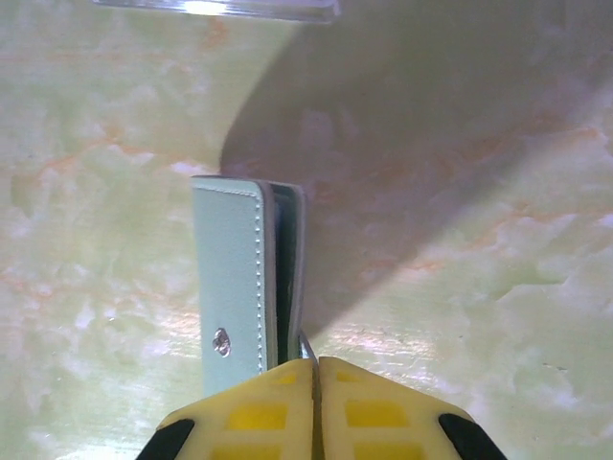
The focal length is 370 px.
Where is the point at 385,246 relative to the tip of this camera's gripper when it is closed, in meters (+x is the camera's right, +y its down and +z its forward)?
(0.031, -0.030, 0.065)

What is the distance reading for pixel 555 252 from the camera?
0.492ft

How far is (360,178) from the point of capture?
0.154 meters

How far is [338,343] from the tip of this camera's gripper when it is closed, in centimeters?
7.8

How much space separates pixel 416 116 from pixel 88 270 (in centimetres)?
16.5

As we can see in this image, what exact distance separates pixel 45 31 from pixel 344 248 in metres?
0.160

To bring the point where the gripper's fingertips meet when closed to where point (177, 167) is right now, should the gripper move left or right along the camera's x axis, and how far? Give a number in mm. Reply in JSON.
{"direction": "left", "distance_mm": 60}

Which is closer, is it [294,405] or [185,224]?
[294,405]

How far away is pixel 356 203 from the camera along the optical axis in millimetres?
156

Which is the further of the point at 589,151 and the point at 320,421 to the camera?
the point at 589,151

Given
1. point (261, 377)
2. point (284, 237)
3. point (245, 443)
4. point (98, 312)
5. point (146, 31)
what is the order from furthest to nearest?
point (98, 312) > point (146, 31) > point (284, 237) > point (261, 377) > point (245, 443)

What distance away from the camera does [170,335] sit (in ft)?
0.587

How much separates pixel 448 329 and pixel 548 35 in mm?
121

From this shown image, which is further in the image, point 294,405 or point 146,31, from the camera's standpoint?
point 146,31

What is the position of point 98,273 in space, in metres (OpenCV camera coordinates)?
(-0.101, 0.021, 0.178)

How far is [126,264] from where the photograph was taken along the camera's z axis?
17.5 centimetres

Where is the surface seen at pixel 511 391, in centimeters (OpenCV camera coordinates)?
(9.0, 7.1, 16.3)

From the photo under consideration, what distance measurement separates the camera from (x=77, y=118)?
165 millimetres

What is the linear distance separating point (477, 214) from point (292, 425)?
12.1 cm

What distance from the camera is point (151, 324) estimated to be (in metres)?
0.179

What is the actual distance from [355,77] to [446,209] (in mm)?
65

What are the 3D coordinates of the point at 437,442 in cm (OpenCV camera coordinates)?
(1.9, 3.2, 5.6)

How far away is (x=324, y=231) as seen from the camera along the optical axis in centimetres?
16.0

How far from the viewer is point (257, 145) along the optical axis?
15.7 cm

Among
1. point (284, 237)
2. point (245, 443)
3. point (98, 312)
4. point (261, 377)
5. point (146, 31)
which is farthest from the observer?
point (98, 312)

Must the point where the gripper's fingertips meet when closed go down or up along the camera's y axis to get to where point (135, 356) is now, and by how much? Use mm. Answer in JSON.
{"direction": "down", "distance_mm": 26}

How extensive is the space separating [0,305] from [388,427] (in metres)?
0.213
